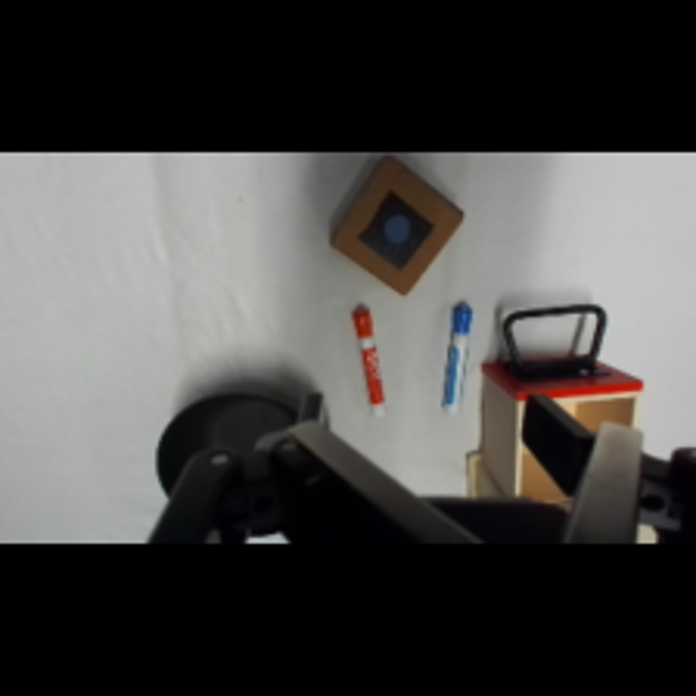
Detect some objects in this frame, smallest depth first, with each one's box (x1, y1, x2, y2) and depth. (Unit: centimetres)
- brown wooden box: [332, 155, 463, 295]; 32.5 cm
- brown wooden box: [472, 364, 643, 506]; 39.2 cm
- red marker: [354, 308, 385, 416]; 39.5 cm
- blue marker: [444, 304, 472, 413]; 42.0 cm
- black round object: [158, 395, 298, 494]; 43.6 cm

